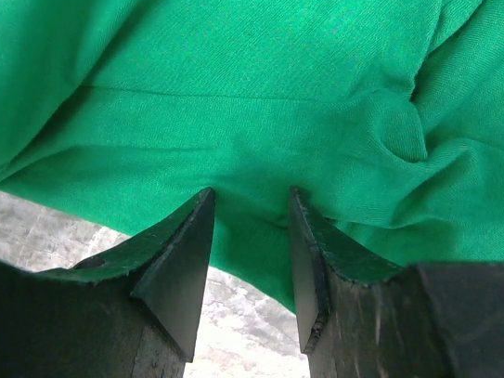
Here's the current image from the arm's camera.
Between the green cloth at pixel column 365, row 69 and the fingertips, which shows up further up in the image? the green cloth at pixel column 365, row 69
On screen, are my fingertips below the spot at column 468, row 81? yes
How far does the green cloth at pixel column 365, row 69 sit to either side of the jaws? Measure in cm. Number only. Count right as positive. +4.0
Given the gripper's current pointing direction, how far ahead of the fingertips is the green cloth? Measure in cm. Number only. 2.1
